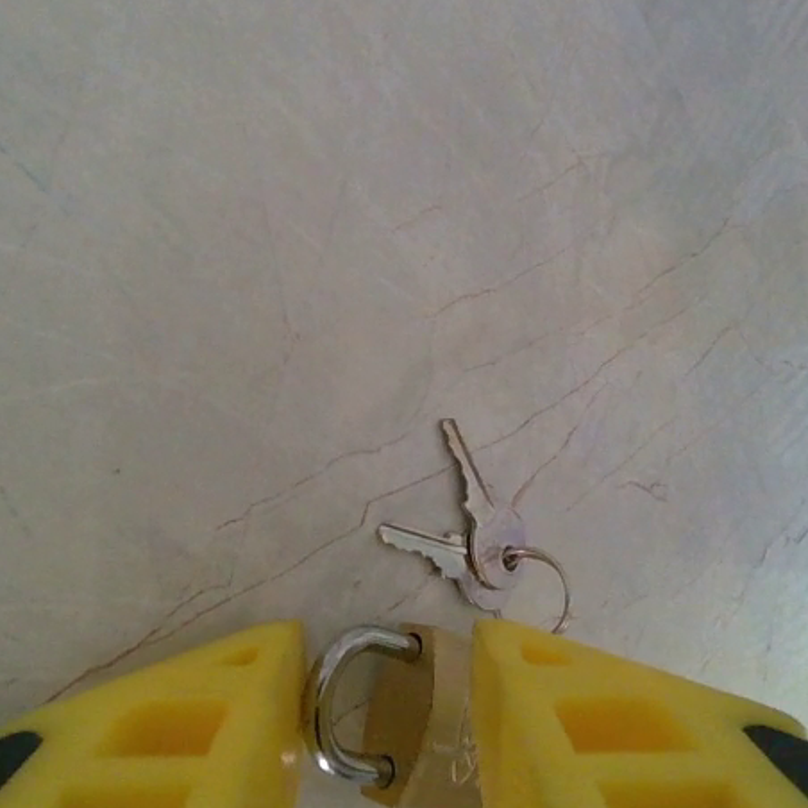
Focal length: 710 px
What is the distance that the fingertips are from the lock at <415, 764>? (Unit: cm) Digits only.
1.5

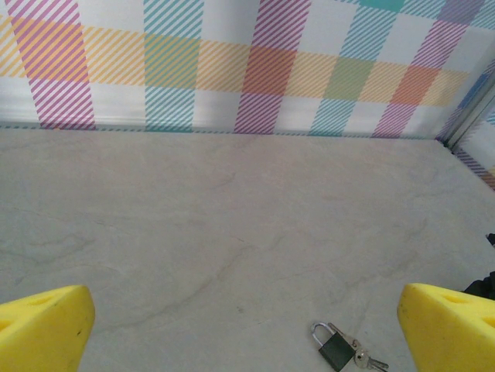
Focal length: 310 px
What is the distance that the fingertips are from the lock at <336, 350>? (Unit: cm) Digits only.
29.2

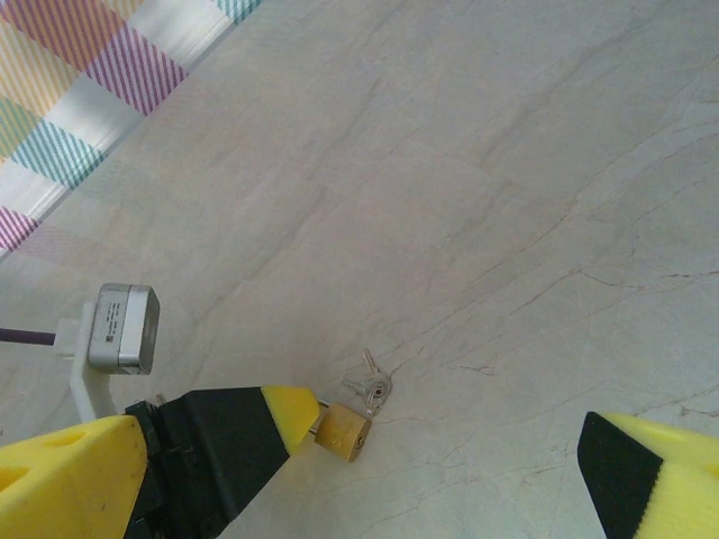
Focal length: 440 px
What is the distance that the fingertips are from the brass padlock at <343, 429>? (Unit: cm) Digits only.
15.7

